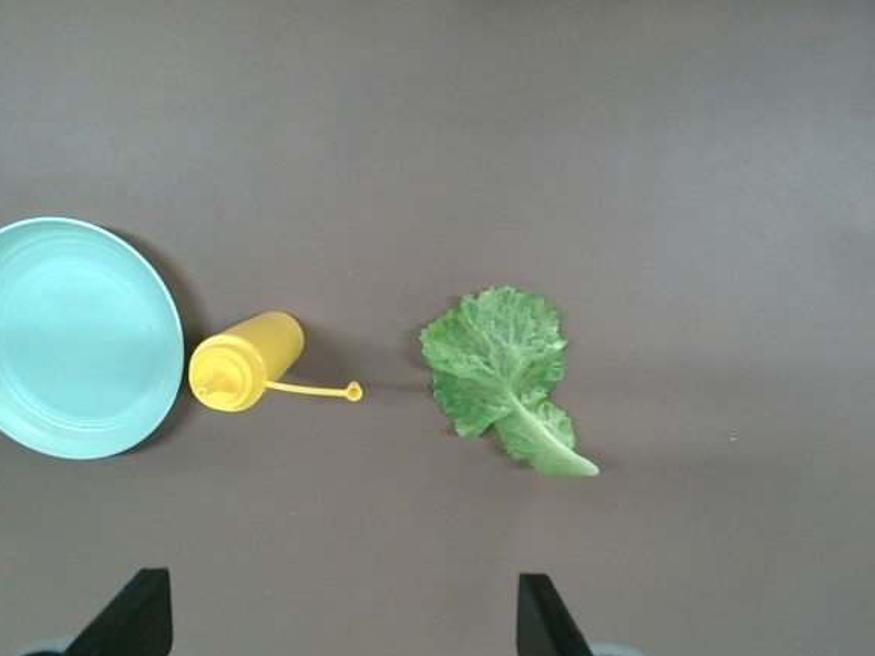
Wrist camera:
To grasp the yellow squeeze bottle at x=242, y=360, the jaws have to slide left.
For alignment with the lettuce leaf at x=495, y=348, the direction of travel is right.
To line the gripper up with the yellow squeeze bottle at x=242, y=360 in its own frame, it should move 7 centimetres to the left and 4 centimetres up.
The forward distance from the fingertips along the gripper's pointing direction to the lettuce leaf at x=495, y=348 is 31 centimetres.
